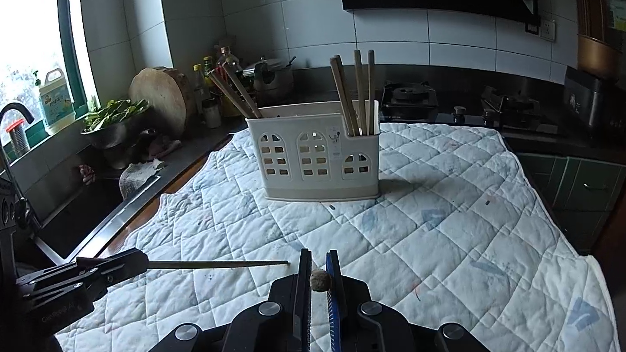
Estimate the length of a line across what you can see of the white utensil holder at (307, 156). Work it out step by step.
Real size ~ 18.9 cm
Edge pixels: (255, 152), (378, 150)
Apparent size = sqrt((378 - 255)**2 + (152 - 150)**2) = 123 px
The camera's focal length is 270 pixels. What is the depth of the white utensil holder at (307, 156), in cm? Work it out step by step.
Distance = focal length * real size / apparent size = 270 * 18.9 / 123 = 41.5 cm
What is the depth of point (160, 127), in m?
0.884
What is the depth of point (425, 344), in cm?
6.8
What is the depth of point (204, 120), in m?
1.050
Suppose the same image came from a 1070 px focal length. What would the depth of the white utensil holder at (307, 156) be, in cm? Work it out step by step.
Distance = focal length * real size / apparent size = 1070 * 18.9 / 123 = 164.4 cm
